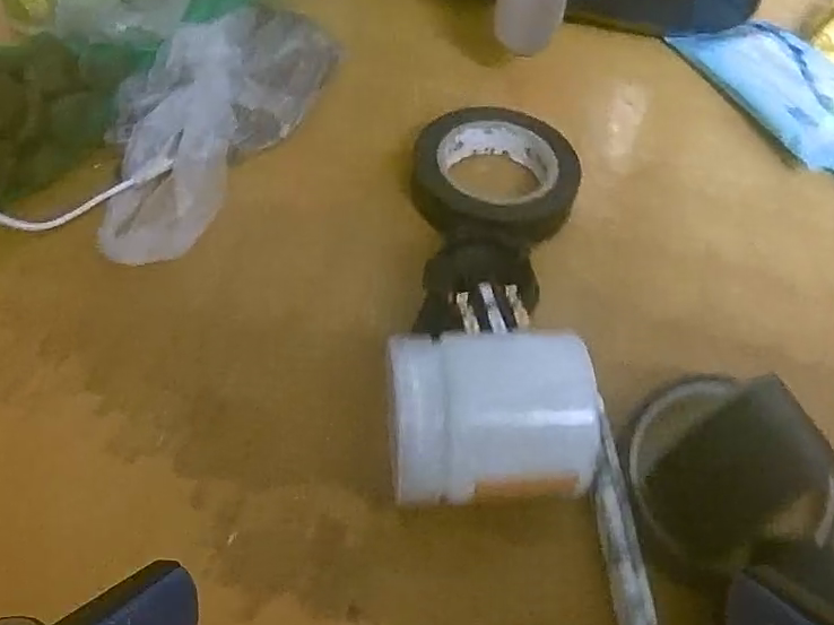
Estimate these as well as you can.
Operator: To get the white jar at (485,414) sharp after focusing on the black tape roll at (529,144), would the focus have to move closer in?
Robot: Yes
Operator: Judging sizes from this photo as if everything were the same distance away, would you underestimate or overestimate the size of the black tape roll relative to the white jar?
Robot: Underestimate
